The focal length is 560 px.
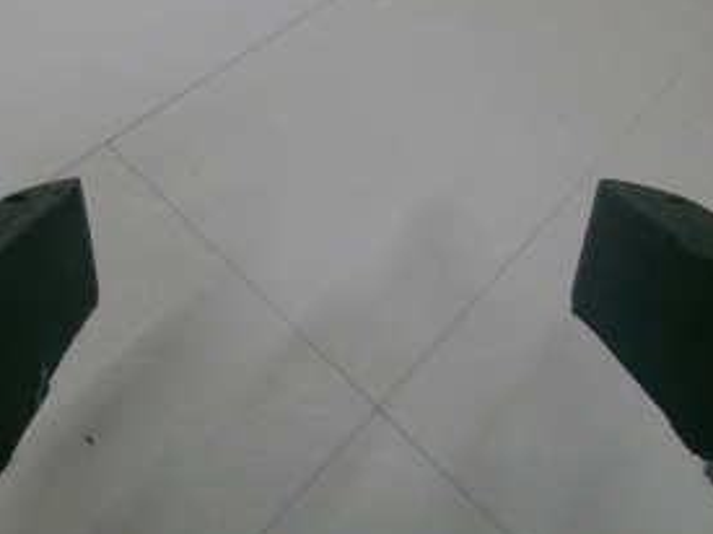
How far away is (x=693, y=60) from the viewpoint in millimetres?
188

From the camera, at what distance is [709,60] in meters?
0.189

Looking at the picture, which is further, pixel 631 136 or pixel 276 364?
pixel 631 136

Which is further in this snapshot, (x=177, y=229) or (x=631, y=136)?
(x=631, y=136)

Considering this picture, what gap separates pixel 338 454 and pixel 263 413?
1.8 centimetres

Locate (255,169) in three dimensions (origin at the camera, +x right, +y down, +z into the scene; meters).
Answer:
(-0.026, -0.025, 0.142)

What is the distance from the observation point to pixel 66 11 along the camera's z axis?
0.153 metres

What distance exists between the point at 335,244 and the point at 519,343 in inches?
1.90

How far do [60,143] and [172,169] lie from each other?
2.9 cm

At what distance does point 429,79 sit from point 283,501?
12.0 centimetres

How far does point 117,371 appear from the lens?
0.374 ft

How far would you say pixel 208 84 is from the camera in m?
0.151

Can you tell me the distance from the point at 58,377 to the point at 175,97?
7.9cm

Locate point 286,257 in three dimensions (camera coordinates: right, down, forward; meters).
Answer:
(-0.017, -0.002, 0.133)

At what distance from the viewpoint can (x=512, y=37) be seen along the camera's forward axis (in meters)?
0.179

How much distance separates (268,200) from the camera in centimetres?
13.8

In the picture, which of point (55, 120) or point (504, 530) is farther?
point (55, 120)

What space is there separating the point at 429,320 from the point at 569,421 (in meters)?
0.037

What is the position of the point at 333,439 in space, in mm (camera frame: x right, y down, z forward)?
(-5, 36, 117)

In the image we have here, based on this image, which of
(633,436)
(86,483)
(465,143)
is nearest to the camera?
(86,483)

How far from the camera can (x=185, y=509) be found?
4.16 inches

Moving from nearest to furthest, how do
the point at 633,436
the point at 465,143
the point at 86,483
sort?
the point at 86,483, the point at 633,436, the point at 465,143

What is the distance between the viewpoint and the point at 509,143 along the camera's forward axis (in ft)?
0.525
